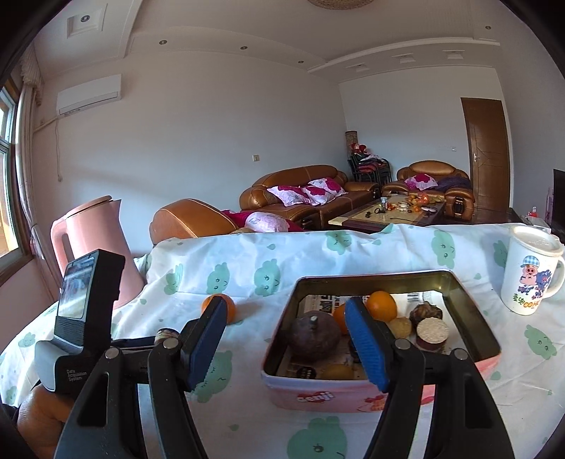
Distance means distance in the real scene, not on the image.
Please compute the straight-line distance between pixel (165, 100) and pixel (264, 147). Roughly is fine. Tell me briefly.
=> About 1.6 metres apart.
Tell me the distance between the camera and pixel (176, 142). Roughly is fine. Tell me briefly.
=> Around 2.1 metres.
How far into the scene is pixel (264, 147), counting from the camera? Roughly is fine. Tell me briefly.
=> 2.9 metres or so.
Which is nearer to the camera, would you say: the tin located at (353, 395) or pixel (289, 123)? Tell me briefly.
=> Closer: the tin located at (353, 395)
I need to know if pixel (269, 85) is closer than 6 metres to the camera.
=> Yes.
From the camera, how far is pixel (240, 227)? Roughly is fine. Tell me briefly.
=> Maybe 1.4 metres.
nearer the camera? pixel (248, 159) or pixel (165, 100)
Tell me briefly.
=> Pixel (165, 100), I think.
